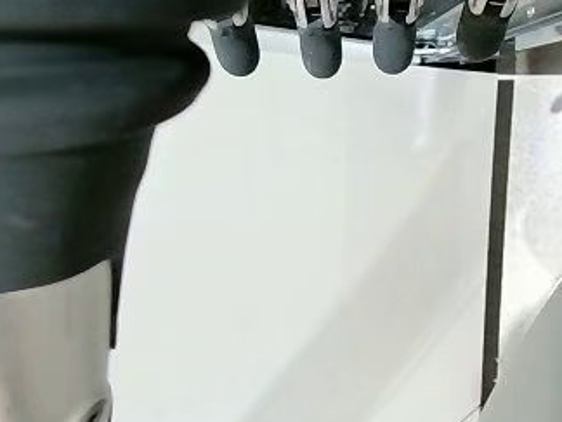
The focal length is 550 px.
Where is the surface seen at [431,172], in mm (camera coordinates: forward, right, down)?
(615, 172, -44)

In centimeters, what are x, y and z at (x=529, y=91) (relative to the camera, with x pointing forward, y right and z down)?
(76.8, 35.9, -17.2)

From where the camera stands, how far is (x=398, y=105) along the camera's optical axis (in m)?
0.566

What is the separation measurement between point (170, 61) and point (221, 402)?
1.376 ft

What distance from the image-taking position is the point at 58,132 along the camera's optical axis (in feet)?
0.175

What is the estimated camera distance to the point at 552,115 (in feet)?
2.424

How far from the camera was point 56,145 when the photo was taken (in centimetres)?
5.4

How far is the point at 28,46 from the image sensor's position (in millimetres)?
50

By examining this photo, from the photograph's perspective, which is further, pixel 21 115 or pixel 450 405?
pixel 450 405

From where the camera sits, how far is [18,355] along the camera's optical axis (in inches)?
2.56

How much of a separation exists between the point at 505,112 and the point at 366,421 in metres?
0.477

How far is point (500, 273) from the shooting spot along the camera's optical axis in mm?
761

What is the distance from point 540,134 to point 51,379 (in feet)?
2.624

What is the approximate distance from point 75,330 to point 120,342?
332 mm

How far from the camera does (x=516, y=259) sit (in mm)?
772

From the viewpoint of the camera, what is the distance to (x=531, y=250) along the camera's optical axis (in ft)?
2.477

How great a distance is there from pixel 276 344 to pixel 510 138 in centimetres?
51.2

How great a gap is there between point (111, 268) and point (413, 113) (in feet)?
1.824

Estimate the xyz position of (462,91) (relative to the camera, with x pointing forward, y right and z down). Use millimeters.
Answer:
(651, 220, -145)
